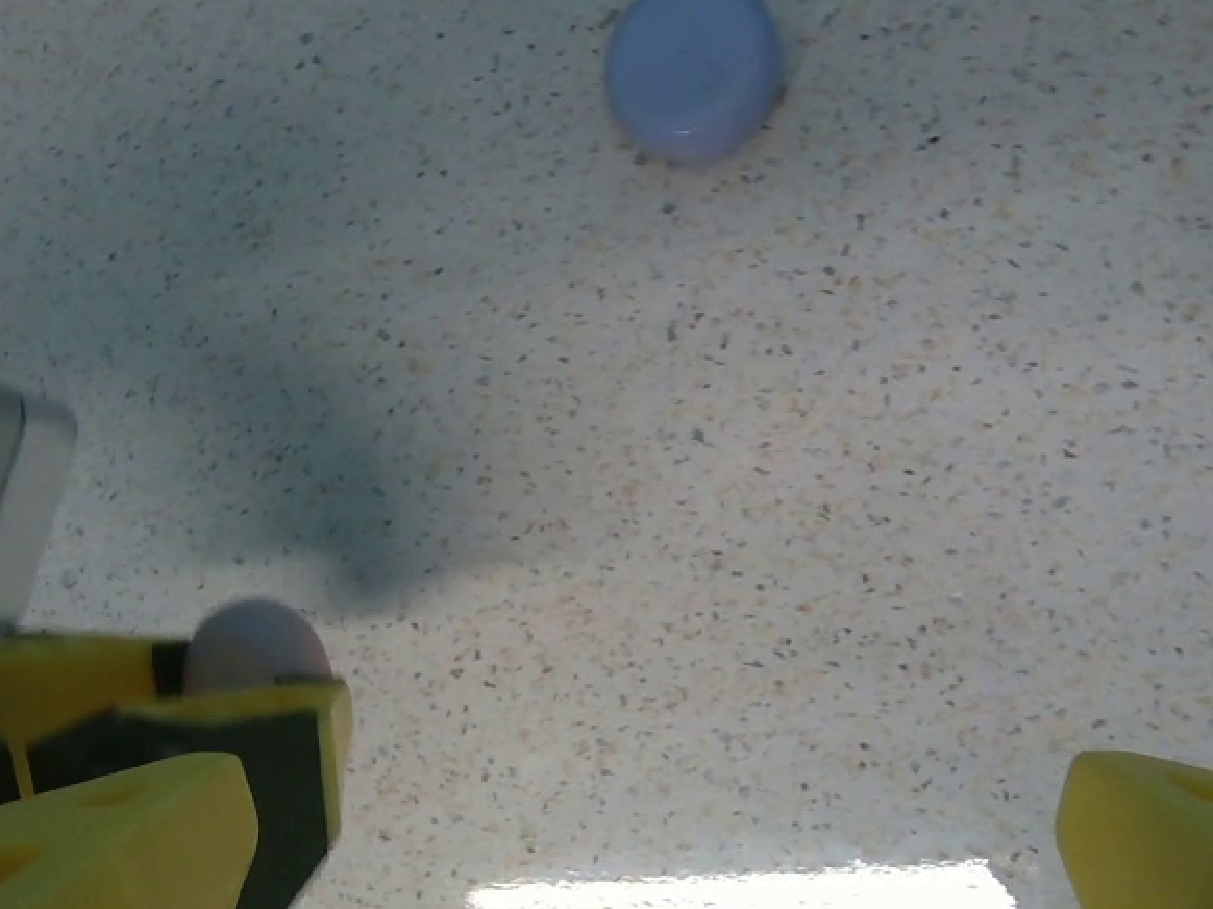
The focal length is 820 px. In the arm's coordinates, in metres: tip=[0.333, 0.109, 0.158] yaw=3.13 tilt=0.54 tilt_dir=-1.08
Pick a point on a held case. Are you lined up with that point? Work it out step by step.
Held case: pixel (253, 643)
Going straight down, the gripper lands at: (793, 614)
Error right in the image ≈ -0.130 m
Error up in the image ≈ -0.002 m
Image right, in the arm's axes = (cos(yaw), sin(yaw)) = (cos(3.13), sin(3.13)) = (-1.000, 0.012)
Image up, in the arm's axes = (-sin(yaw), cos(yaw)) = (-0.012, -1.000)
Move = error right * image right + error up * image up = -0.130 * (-1.000, 0.012) + (-0.002) * (-0.012, -1.000) = (0.130, 0.000) m
Goal = tip + move = (0.333, 0.109) + (0.130, 0.000) = (0.463, 0.109) m
Length of the move = sqrt(0.130^2 + 0.000^2) = 0.130 m
Lined up (within 0.02 m)? 0.130 >= 0.02, so no
